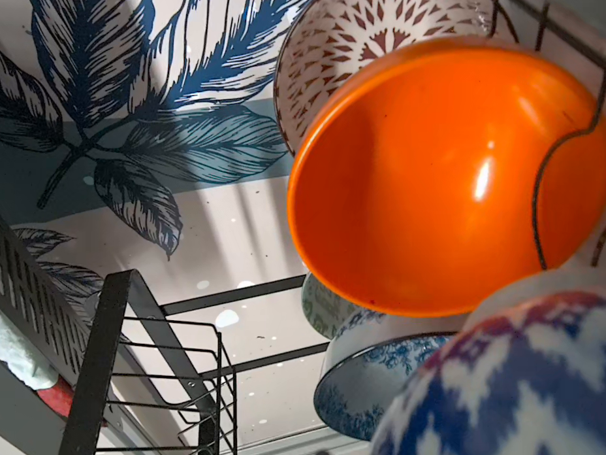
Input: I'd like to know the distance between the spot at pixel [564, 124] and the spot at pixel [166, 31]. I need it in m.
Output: 0.324 metres
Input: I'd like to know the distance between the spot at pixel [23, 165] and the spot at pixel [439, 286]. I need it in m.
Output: 0.407 metres
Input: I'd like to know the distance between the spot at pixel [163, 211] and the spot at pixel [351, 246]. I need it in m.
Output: 0.356 metres
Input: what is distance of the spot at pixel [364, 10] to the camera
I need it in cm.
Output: 19.7 centimetres
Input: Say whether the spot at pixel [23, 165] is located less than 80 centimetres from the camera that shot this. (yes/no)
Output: yes
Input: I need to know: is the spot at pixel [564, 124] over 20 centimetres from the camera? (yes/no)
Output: no
